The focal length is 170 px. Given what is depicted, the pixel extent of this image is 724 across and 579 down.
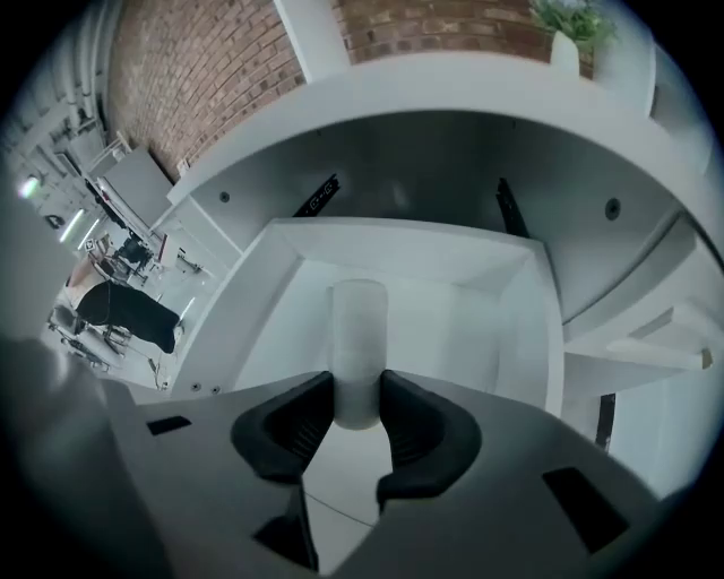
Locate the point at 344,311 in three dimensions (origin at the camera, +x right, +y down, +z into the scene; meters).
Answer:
(-0.009, 0.016, 0.100)

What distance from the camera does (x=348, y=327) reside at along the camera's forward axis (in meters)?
0.10

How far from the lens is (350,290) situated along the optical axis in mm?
101

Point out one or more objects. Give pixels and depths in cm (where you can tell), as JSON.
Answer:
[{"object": "open white desk drawer", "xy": [453, 304]}, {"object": "white cylinder", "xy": [358, 329], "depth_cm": 10.0}]

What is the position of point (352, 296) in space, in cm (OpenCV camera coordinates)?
(-0.4, 0.8, 10.0)

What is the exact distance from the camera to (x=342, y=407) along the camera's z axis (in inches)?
3.92

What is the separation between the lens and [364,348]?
10.0 centimetres

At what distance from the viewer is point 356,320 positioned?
100mm

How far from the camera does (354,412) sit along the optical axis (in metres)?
0.10

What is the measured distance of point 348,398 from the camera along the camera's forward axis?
0.10m

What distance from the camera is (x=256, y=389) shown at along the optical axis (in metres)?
0.07
